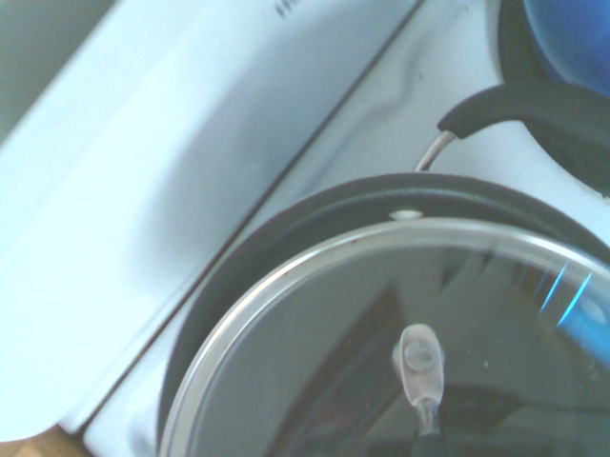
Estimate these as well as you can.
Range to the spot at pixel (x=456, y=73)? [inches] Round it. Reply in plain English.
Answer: In this image, the depth of the spot at pixel (x=456, y=73) is roughly 13 inches.
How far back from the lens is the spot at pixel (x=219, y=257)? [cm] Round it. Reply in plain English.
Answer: The spot at pixel (x=219, y=257) appears at a camera distance of 32 centimetres.
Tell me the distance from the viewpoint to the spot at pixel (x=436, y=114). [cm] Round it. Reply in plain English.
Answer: The range from the camera to the spot at pixel (x=436, y=114) is 32 centimetres.
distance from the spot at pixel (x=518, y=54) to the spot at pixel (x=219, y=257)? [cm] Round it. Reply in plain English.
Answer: The spot at pixel (x=518, y=54) and the spot at pixel (x=219, y=257) sit about 20 centimetres from each other.
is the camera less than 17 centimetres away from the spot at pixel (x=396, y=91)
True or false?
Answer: False.
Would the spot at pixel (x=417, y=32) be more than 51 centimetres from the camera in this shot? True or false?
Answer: False.
